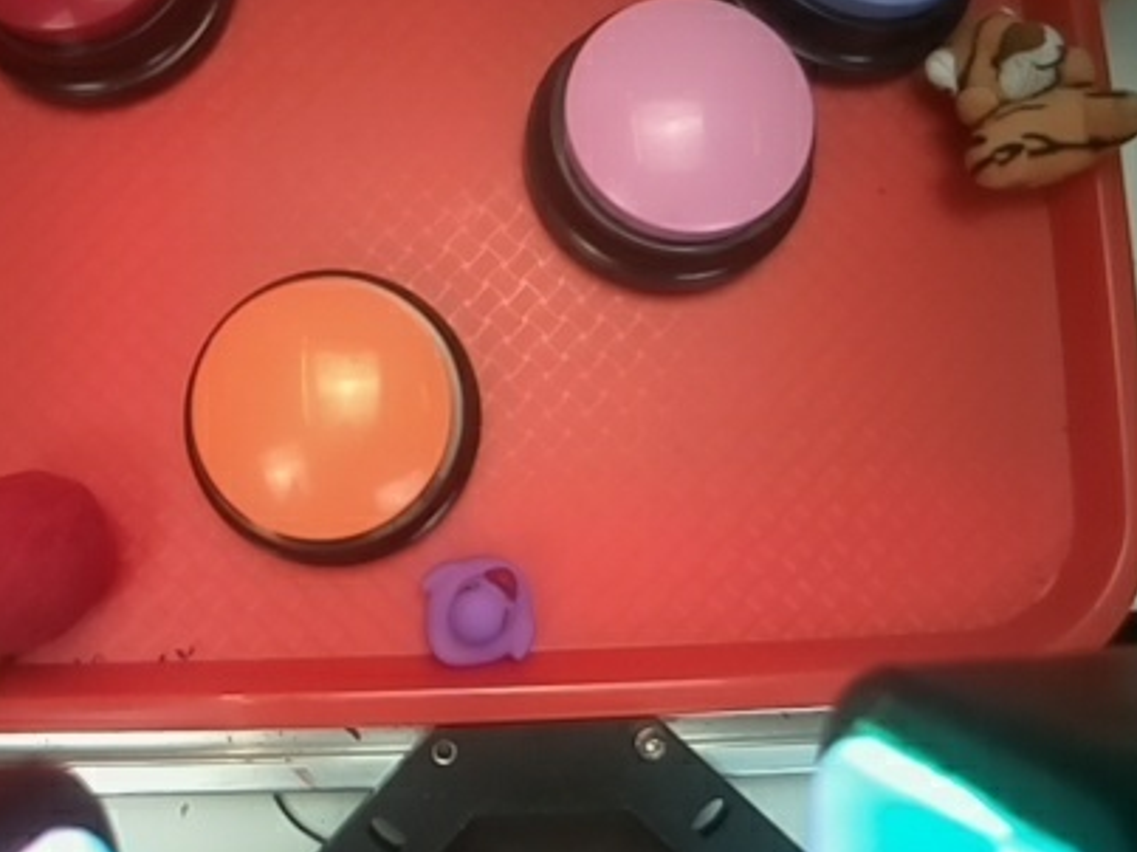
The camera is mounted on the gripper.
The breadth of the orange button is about three inches.
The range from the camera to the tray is eleven inches.
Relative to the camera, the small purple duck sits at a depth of ten inches.
